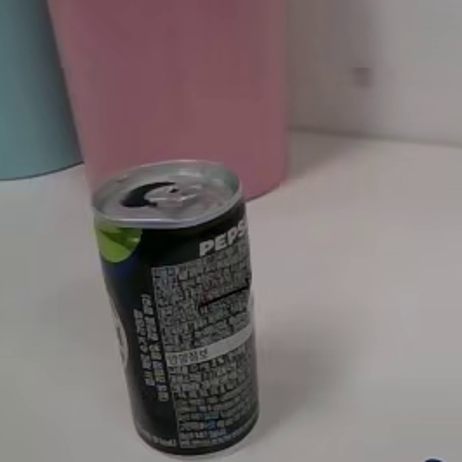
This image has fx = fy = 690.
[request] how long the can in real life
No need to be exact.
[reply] 11 cm or so.
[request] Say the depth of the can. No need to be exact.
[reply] Estimated at 22 cm.
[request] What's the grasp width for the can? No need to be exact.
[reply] Around 5 cm, I'd say.
